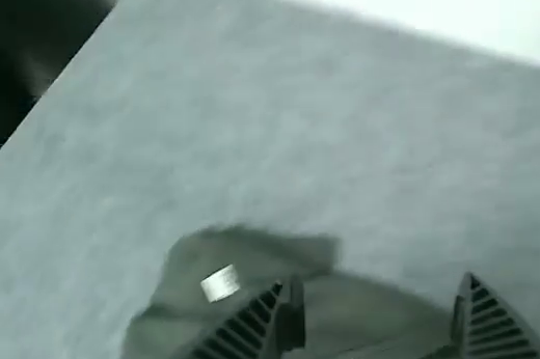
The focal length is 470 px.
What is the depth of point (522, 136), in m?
0.331
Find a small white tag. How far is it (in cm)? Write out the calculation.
Location: (220, 284)
Opposite edges: (204, 293), (237, 276)
Apparent size = sqrt((237 - 204)^2 + (293 - 276)^2) = 37 px
True size ≈ 2.3 cm
Depth = focal length * true size / apparent size = 470 * 2.3 / 37 = 29.2 cm
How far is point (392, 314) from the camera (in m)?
0.285
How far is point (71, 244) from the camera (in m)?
0.321
